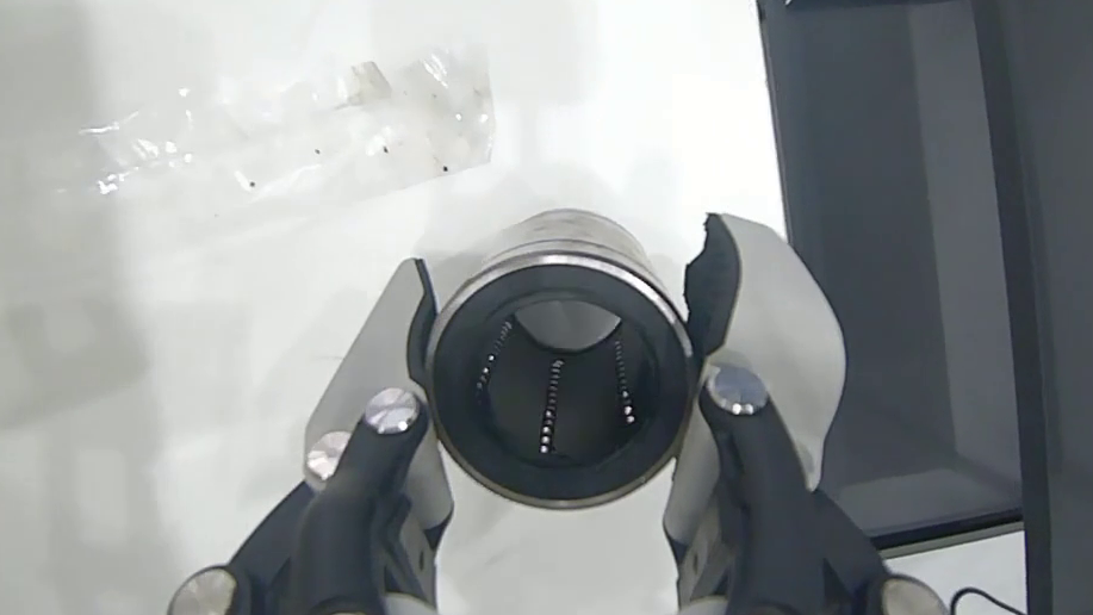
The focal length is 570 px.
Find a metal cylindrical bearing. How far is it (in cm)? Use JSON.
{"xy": [565, 396], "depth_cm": 12.8}
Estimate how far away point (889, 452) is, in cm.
79.1
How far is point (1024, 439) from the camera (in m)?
0.425
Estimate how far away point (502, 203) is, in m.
0.173
